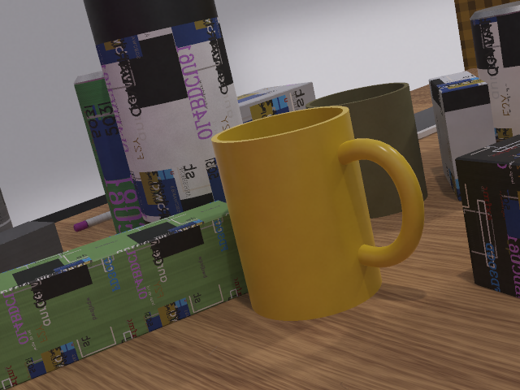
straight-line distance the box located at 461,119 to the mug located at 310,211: 0.171 metres
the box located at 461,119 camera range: 0.446 metres
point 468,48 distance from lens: 1.075 metres
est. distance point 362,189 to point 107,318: 0.145 metres
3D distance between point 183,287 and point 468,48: 0.840 metres
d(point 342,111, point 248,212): 0.071 metres
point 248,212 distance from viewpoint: 0.333 metres
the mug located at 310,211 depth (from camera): 0.324 metres
